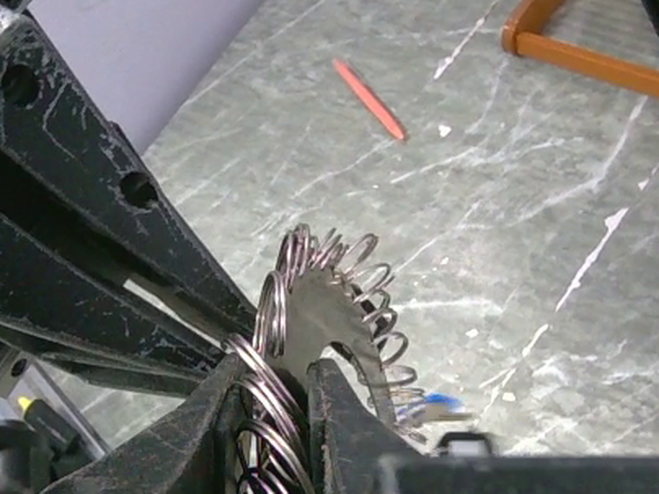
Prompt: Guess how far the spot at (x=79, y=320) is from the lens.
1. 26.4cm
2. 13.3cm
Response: 2

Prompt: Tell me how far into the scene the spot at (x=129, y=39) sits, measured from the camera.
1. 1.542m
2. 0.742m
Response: 2

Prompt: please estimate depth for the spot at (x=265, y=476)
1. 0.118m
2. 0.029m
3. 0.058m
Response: 1

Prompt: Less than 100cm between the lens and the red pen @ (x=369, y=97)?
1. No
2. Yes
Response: 2

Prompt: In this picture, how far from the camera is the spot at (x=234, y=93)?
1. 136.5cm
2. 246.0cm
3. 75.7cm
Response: 3

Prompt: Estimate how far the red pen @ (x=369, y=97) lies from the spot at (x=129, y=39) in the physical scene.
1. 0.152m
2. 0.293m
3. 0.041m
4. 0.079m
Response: 2

